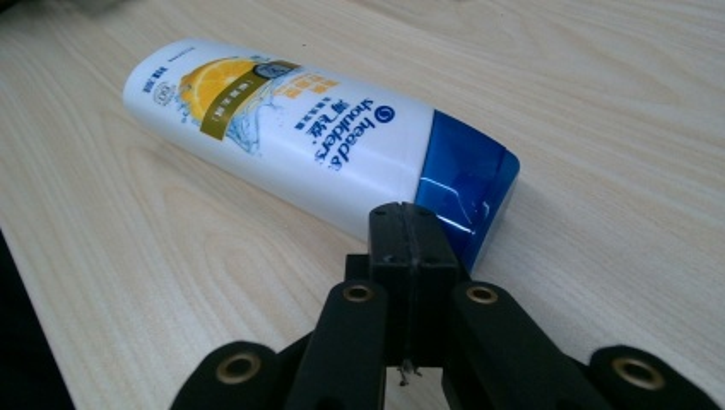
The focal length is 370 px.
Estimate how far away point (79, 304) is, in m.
0.15
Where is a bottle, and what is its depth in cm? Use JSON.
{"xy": [346, 147], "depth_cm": 12.2}
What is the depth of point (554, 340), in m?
0.11
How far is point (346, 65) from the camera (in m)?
0.20
